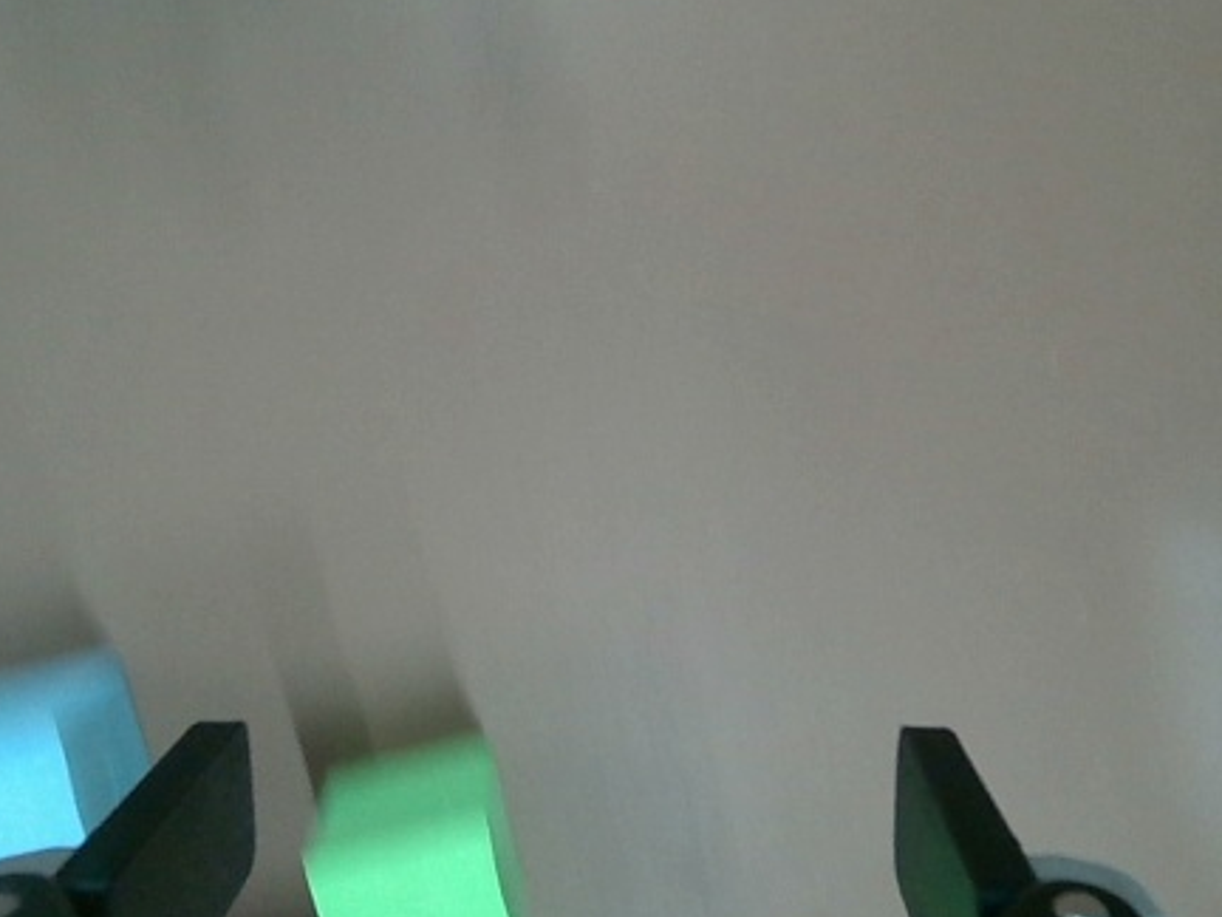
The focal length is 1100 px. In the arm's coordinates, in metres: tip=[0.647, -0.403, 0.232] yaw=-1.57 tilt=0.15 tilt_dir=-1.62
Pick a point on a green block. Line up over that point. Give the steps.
Green block: at (411, 856)
Where the gripper would land: (517, 485)
Gap right in the image ≈ -0.038 m
Gap up in the image ≈ -0.103 m
Image right, in the arm's axes = (cos(yaw), sin(yaw)) = (cos(-1.57), sin(-1.57)) = (0.001, -1.000)
Image up, in the arm's axes = (-sin(yaw), cos(yaw)) = (1.000, 0.001)
Move = gap right × image right + gap up × image up = -0.038 × (0.001, -1.000) + (-0.103) × (1.000, 0.001) = (-0.103, 0.038) m
New position = tip + move = (0.647, -0.403) + (-0.103, 0.038) = (0.544, -0.365) m
Length of the move = √((-0.103)² + 0.038²) = 0.110 m
Lined up already (within 0.02 m)? 0.110 ≥ 0.02, so no
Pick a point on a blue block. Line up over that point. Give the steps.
Blue block: at (21, 757)
Where the gripper would land: (517, 485)
Gap right in the image ≈ -0.153 m
Gap up in the image ≈ -0.066 m
Image right, in the arm's axes = (cos(yaw), sin(yaw)) = (cos(-1.57), sin(-1.57)) = (0.001, -1.000)
Image up, in the arm's axes = (-sin(yaw), cos(yaw)) = (1.000, 0.001)
Move = gap right × image right + gap up × image up = -0.153 × (0.001, -1.000) + (-0.066) × (1.000, 0.001) = (-0.066, 0.153) m
New position = tip + move = (0.647, -0.403) + (-0.066, 0.153) = (0.581, -0.250) m
Length of the move = √((-0.066)² + 0.153²) = 0.167 m
Lined up already (within 0.02 m)? 0.167 ≥ 0.02, so no
